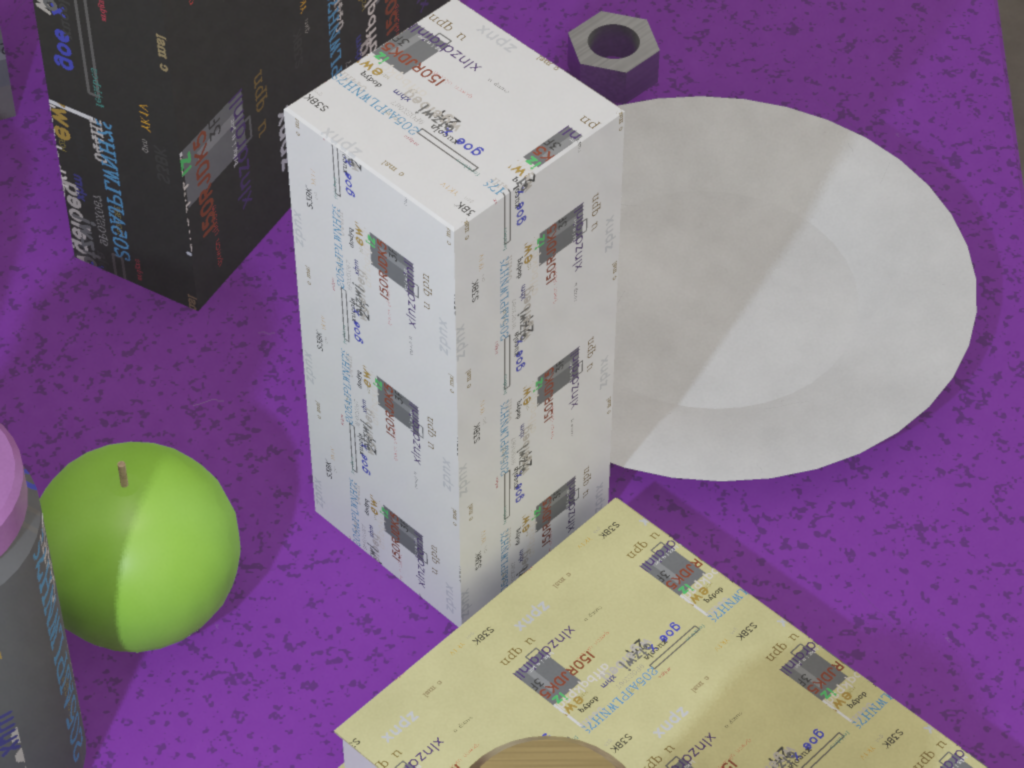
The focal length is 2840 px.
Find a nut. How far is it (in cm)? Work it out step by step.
Position in the image: (614, 43)
Opposite edges: (568, 55), (658, 60)
Size in pixels = sqrt((658 - 568)^2 + (60 - 55)^2) = 90 px
True size: about 3.5 cm
Depth = focal length * true size / size in pixels = 2840 * 3.5 / 90 = 110.4 cm
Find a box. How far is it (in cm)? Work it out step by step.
Position in the image: (457, 302)
Opposite edges: (301, 325), (616, 300)
Size in pixels = sqrt((616 - 301)^2 + (325 - 300)^2) = 316 px
True size: about 10.0 cm
Depth = focal length * true size / size in pixels = 2840 * 10.0 / 316 = 89.9 cm
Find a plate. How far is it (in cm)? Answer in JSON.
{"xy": [775, 292], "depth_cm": 104.0}
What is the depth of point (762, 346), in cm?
102.2
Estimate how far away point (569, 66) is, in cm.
112.4
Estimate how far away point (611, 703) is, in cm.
89.6
